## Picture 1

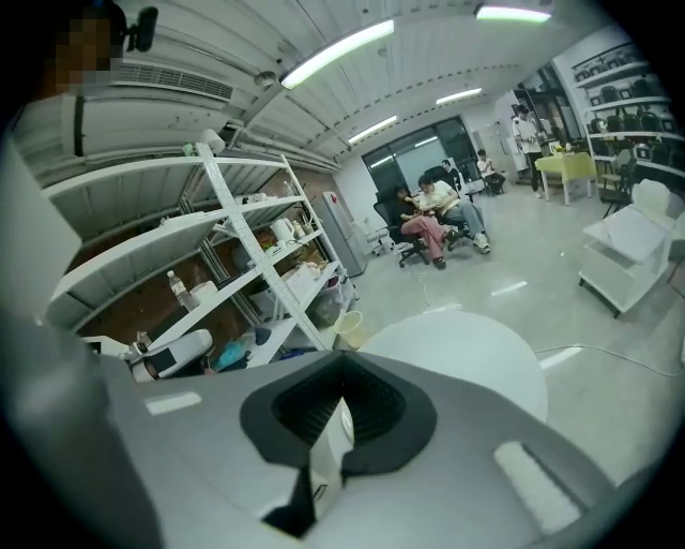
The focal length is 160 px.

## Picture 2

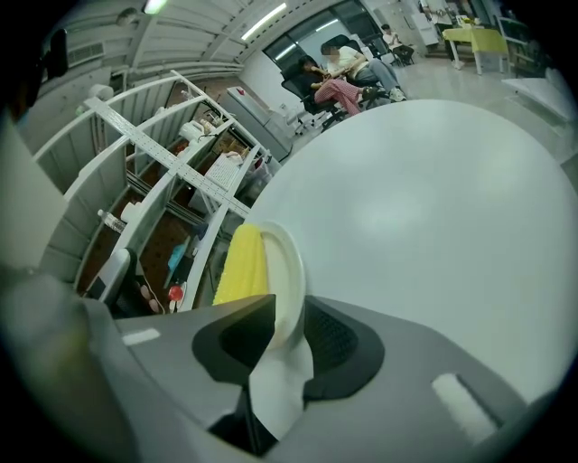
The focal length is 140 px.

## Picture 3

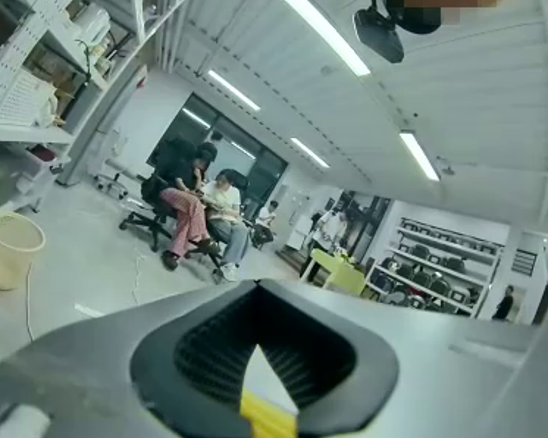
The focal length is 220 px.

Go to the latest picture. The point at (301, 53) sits 2.26m from the camera.
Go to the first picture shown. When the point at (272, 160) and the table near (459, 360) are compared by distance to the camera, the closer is the table near (459, 360).
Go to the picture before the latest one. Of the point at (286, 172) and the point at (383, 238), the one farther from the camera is the point at (286, 172).
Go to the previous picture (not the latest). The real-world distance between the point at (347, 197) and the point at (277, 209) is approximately 0.12m.
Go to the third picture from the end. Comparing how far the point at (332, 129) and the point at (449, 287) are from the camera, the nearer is the point at (449, 287).
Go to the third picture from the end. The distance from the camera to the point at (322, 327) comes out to 1.45m.
